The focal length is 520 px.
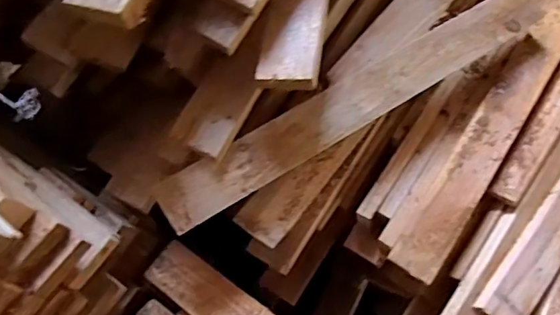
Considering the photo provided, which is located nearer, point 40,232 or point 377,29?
point 40,232

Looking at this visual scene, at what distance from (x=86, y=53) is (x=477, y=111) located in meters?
0.430

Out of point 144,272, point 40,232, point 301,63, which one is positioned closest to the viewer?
point 40,232

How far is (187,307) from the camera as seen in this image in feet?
1.892

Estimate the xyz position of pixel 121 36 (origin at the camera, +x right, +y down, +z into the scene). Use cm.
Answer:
(-16.1, -12.4, 54.4)

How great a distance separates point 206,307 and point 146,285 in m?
0.076

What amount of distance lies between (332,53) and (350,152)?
11.4 cm

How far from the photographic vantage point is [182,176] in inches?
19.65

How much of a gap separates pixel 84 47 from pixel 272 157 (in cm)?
21.4

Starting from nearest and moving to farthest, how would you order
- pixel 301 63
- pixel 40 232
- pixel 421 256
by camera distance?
pixel 40 232, pixel 301 63, pixel 421 256

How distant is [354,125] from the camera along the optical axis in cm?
53.6

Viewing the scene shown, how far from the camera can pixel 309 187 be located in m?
0.559

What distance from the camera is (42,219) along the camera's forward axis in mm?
397

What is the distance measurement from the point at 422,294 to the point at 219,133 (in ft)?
0.979

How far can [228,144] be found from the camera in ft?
1.631

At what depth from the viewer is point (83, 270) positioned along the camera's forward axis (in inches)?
18.04

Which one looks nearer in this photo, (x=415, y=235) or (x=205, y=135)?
(x=205, y=135)

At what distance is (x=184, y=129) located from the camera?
0.500 metres

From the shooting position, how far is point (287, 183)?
0.550 m

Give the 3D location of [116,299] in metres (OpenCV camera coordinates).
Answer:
(-0.165, 0.145, 0.548)

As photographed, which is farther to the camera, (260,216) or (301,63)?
(260,216)

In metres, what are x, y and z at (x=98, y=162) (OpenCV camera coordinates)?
(-0.206, 0.005, 0.614)

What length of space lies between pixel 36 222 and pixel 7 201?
0.099 feet
